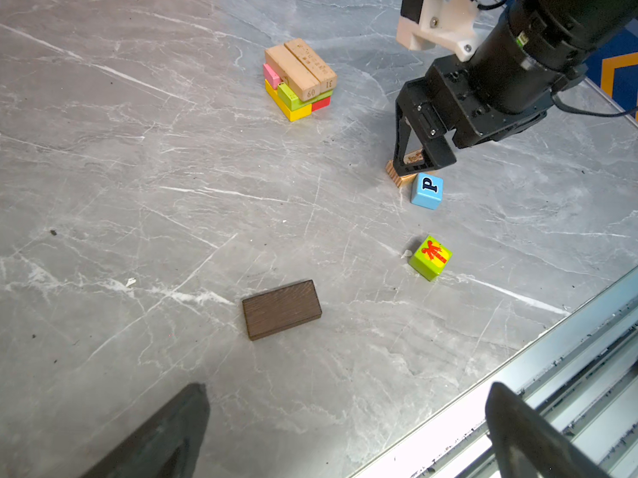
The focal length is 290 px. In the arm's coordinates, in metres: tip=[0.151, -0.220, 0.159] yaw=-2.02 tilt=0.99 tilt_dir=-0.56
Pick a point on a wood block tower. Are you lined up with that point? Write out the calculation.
Wood block tower: pixel (299, 77)
Where the gripper would land, going straight down: (310, 407)
Offset right in the image ≈ -0.033 m
Offset up in the image ≈ 0.297 m
Image right, in the arm's axes = (cos(yaw), sin(yaw)) = (cos(-2.02), sin(-2.02)) = (-0.434, -0.901)
Image up, in the arm's axes = (-sin(yaw), cos(yaw)) = (0.901, -0.434)
Move = offset right × image right + offset up × image up = -0.033 × (-0.434, -0.901) + 0.297 × (0.901, -0.434) = (0.282, -0.099) m
New position = tip + move = (0.151, -0.220) + (0.282, -0.099) = (0.433, -0.319) m
Distance to move = √(0.282² + (-0.099)²) = 0.299 m
Lined up (within 0.02 m)? 0.299 ≥ 0.02, so no
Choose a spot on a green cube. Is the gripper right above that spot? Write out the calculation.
Green cube: pixel (430, 257)
Where the gripper would land, going straight down: (310, 407)
Offset right in the image ≈ 0.105 m
Offset up in the image ≈ 0.116 m
Image right, in the arm's axes = (cos(yaw), sin(yaw)) = (cos(-2.02), sin(-2.02)) = (-0.434, -0.901)
Image up, in the arm's axes = (-sin(yaw), cos(yaw)) = (0.901, -0.434)
Move = offset right × image right + offset up × image up = 0.105 × (-0.434, -0.901) + 0.116 × (0.901, -0.434) = (0.059, -0.145) m
New position = tip + move = (0.151, -0.220) + (0.059, -0.145) = (0.210, -0.365) m
Distance to move = √(0.059² + (-0.145)²) = 0.157 m
Lined up (within 0.02 m)? 0.157 ≥ 0.02, so no
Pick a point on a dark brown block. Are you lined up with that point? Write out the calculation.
Dark brown block: pixel (281, 309)
Where the gripper would land, going straight down: (310, 407)
Offset right in the image ≈ -0.029 m
Offset up in the image ≈ 0.066 m
Image right, in the arm's axes = (cos(yaw), sin(yaw)) = (cos(-2.02), sin(-2.02)) = (-0.434, -0.901)
Image up, in the arm's axes = (-sin(yaw), cos(yaw)) = (0.901, -0.434)
Move = offset right × image right + offset up × image up = -0.029 × (-0.434, -0.901) + 0.066 × (0.901, -0.434) = (0.072, -0.003) m
New position = tip + move = (0.151, -0.220) + (0.072, -0.003) = (0.223, -0.223) m
Distance to move = √(0.072² + (-0.003)²) = 0.072 m
Lined up (within 0.02 m)? 0.072 ≥ 0.02, so no
